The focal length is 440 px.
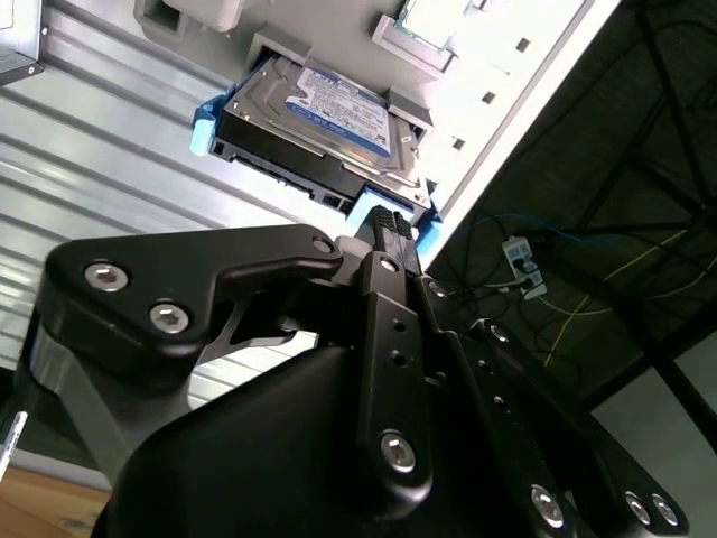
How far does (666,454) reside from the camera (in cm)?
143.7

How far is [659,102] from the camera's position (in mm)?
1087

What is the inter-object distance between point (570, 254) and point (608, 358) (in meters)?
0.51

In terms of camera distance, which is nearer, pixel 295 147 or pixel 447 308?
pixel 447 308

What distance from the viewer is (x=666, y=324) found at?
1.49 metres

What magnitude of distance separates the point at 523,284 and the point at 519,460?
1.42 metres

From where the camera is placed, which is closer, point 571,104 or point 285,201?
point 285,201

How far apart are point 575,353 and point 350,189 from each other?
162.3cm

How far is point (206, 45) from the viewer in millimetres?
305

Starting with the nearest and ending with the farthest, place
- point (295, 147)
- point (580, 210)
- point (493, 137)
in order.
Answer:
1. point (295, 147)
2. point (493, 137)
3. point (580, 210)

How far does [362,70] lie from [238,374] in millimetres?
355

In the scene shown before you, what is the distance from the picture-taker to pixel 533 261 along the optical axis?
1.35m

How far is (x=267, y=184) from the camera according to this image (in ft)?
1.21

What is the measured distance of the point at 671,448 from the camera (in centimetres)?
142.4

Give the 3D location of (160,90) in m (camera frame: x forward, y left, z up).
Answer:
(0.328, 0.146, 0.132)

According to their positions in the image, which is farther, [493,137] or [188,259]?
[493,137]

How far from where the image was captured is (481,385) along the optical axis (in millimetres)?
87

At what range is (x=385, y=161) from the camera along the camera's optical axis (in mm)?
218

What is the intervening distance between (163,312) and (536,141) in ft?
4.08

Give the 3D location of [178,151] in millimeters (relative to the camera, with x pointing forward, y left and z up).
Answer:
(355, 143, 93)

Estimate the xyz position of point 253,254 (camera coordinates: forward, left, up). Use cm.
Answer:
(9.7, 2.3, 0.3)

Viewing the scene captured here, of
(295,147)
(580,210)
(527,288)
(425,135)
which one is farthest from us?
(527,288)

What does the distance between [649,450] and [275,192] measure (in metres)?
1.69
